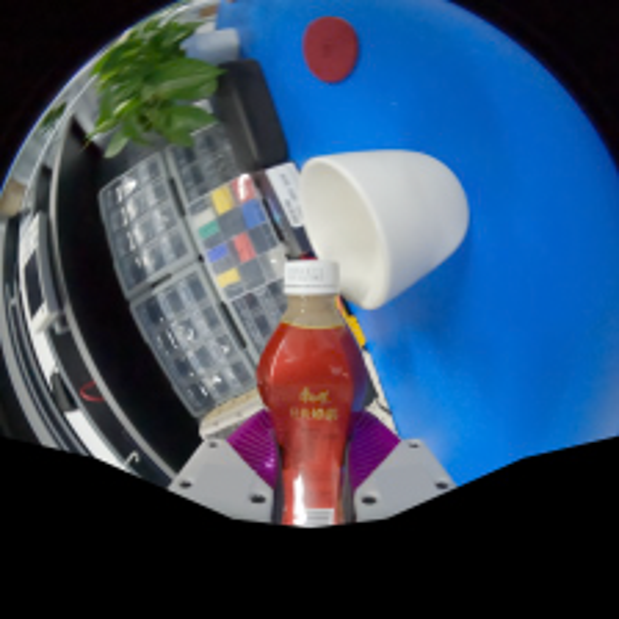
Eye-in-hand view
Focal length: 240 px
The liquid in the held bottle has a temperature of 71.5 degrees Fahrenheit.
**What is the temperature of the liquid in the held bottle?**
The temperature of the liquid is 71.5 degrees Fahrenheit.

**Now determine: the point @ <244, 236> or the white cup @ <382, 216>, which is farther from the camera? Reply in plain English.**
When the point @ <244, 236> and the white cup @ <382, 216> are compared by camera distance, the farther is the point @ <244, 236>.

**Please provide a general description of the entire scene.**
A gripper with purple ridged pads holds a bottle of reddish liquid with a white cap above a blue surface. A white cup lies on its side nearby, and a flat red disc rests farther away. To the left are clear compartmented organisers, some containing coloured pieces, and a leafy green plant.

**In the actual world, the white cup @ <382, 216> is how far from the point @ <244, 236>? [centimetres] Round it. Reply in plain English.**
As the crow flies, the white cup @ <382, 216> to the point @ <244, 236> is 34 centimetres.

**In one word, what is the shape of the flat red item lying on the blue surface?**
Round

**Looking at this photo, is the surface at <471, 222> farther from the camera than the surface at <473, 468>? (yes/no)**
No.

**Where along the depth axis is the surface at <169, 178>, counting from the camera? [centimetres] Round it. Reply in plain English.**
The image puts the surface at <169, 178> at a depth of 38 centimetres.

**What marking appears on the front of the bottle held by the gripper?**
Gold-coloured lettering

